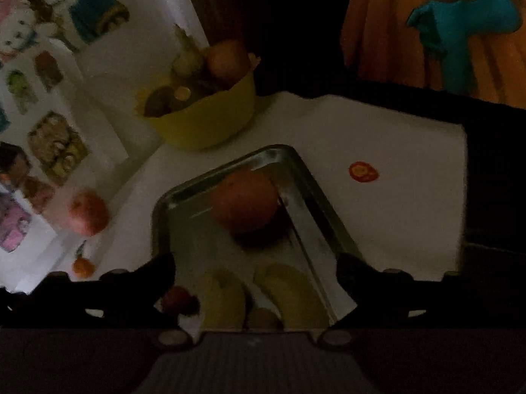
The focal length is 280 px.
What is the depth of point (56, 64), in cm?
30.9
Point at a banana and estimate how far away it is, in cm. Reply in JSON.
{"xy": [285, 285], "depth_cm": 21.6}
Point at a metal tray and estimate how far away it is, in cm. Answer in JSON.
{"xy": [306, 236], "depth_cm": 27.3}
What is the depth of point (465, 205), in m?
0.234
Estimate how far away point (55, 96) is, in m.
0.323
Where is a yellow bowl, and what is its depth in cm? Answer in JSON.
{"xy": [218, 116], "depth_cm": 37.3}
